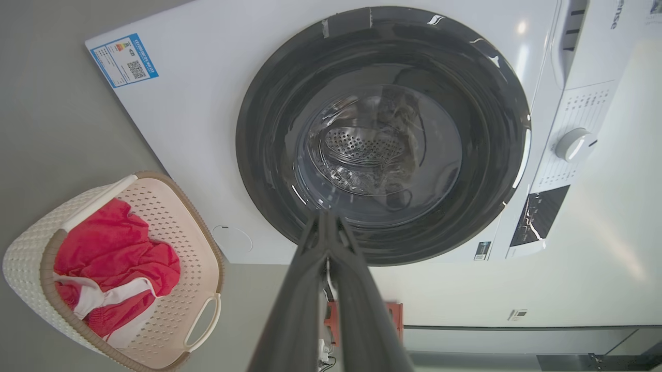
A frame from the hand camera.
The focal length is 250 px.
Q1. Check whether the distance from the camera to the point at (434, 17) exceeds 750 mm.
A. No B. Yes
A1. A.

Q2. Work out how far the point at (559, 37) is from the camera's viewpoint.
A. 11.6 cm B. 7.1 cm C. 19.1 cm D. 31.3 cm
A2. D.

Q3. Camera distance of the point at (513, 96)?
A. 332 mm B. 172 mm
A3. A.

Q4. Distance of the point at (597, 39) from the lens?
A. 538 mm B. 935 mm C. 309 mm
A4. C.

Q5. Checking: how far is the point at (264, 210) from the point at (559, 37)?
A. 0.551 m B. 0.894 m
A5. A.

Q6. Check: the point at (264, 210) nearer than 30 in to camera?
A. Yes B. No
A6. A.

